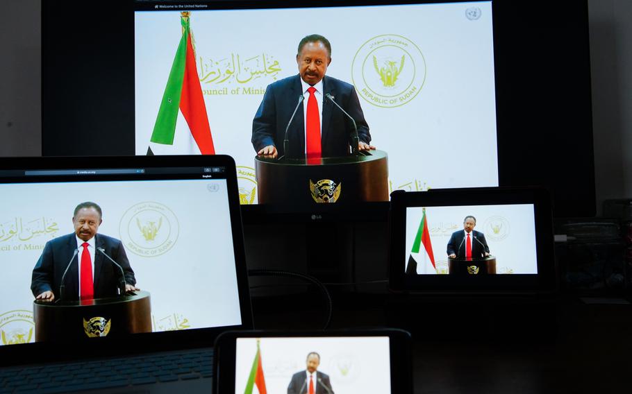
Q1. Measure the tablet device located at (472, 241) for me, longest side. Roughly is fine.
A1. 19 cm

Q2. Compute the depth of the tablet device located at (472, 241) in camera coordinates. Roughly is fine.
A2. 71 cm

